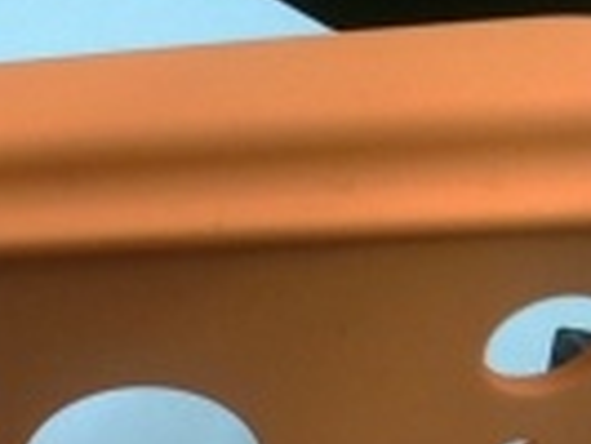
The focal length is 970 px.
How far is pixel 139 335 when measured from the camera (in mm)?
58

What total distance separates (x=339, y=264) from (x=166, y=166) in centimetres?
1.2

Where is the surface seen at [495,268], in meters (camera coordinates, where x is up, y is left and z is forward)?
(-0.003, -0.011, 0.060)

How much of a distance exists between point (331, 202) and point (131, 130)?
0.012m

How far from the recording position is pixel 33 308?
55mm

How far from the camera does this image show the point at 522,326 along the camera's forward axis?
362 mm

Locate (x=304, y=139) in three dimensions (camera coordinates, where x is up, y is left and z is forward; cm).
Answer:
(0.4, 0.0, 5.5)

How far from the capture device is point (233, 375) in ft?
0.199

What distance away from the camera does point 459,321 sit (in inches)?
2.43

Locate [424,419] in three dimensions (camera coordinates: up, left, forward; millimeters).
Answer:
(-13, -8, 66)

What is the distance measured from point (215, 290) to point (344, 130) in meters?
0.011

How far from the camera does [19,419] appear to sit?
0.199ft

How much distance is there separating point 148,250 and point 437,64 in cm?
2.0

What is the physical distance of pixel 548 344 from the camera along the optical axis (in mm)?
363

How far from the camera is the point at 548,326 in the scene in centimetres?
37.0

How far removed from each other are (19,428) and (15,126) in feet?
0.068

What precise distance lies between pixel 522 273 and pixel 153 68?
2.5 cm

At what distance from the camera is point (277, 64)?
5.9 centimetres
